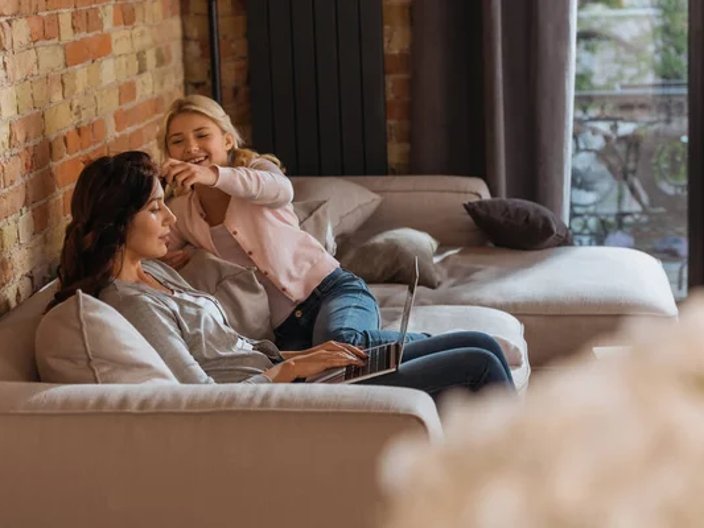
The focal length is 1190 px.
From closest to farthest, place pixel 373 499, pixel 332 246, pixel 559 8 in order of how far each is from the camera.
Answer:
pixel 373 499 → pixel 332 246 → pixel 559 8

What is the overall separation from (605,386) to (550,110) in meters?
4.46

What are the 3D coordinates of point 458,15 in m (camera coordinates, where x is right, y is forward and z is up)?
(0.41, 4.58, 0.96)

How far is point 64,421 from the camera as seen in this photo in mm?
2022

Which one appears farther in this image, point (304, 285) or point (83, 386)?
point (304, 285)

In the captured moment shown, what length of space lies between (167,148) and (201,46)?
149 centimetres

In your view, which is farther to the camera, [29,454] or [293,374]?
[293,374]

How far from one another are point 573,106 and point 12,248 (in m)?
2.67

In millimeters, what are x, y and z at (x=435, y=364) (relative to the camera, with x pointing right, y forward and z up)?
(180, 2579, -219)

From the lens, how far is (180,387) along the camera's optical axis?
2.08m

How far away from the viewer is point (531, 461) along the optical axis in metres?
0.21

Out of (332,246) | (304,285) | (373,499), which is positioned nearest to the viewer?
(373,499)

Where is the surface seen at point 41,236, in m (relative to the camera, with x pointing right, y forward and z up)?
(-0.78, 2.98, 0.07)

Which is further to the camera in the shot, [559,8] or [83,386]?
[559,8]

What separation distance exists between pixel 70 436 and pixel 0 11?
118 cm

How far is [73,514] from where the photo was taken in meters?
2.01

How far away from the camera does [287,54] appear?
182 inches

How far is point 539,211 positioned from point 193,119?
142cm

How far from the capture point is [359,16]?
15.0ft

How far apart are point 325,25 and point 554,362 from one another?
1.79 meters

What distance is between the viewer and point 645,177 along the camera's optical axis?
4833 millimetres

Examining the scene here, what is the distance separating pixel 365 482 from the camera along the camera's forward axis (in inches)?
75.9

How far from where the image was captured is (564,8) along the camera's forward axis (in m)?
4.51
